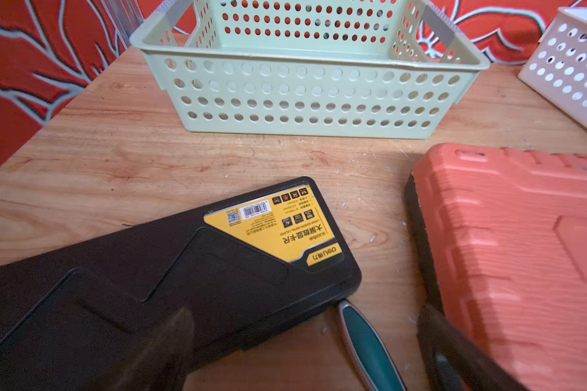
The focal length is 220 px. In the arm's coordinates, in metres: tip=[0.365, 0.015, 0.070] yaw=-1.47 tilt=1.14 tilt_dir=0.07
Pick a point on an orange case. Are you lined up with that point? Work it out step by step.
Orange case: pixel (518, 211)
Spot straight below the gripper: (299, 335)
Error right in the picture: about 0.128 m
Error up in the picture: about 0.053 m
Picture right, in the arm's axes = (cos(yaw), sin(yaw)) = (cos(-1.47), sin(-1.47)) = (0.101, -0.995)
Picture up, in the arm's axes = (-sin(yaw), cos(yaw)) = (0.995, 0.101)
Move = error right * picture right + error up * picture up = 0.128 * (0.101, -0.995) + 0.053 * (0.995, 0.101) = (0.066, -0.122) m
Goal = tip + move = (0.365, 0.015) + (0.066, -0.122) = (0.431, -0.107) m
Length of the move = sqrt(0.066^2 + (-0.122)^2) = 0.139 m
Lined up (within 0.02 m)? 0.139 >= 0.02, so no
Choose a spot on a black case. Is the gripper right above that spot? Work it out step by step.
Black case: pixel (79, 300)
Spot straight below the gripper: (299, 335)
Error right in the picture: about -0.120 m
Error up in the picture: about 0.011 m
Picture right, in the arm's axes = (cos(yaw), sin(yaw)) = (cos(-1.47), sin(-1.47)) = (0.101, -0.995)
Picture up, in the arm's axes = (-sin(yaw), cos(yaw)) = (0.995, 0.101)
Move = error right * picture right + error up * picture up = -0.120 * (0.101, -0.995) + 0.011 * (0.995, 0.101) = (-0.001, 0.121) m
Goal = tip + move = (0.365, 0.015) + (-0.001, 0.121) = (0.364, 0.136) m
Length of the move = sqrt((-0.001)^2 + 0.121^2) = 0.121 m
Lined up (within 0.02 m)? 0.121 >= 0.02, so no
